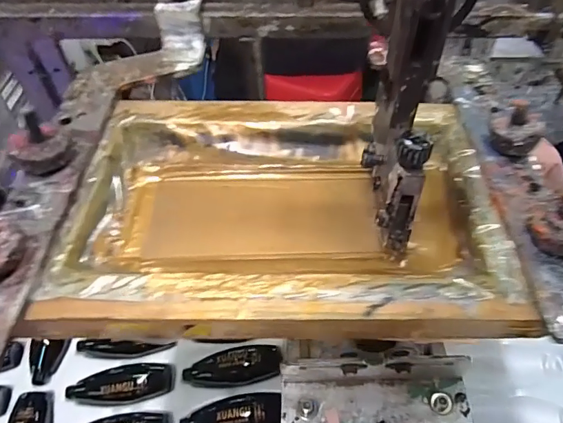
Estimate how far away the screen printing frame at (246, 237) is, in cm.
25.5
